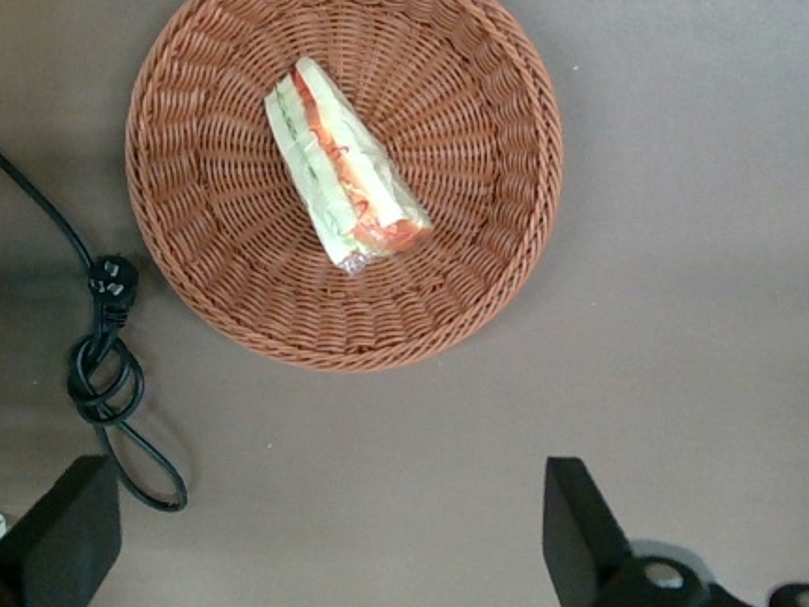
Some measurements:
[request] Report the distance the basket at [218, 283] lies ahead of the fingertips along the gripper's heading. Measure in m.
[reply] 0.365 m.
[request] Which way is the basket from the gripper, left or right?
[reply] Left.
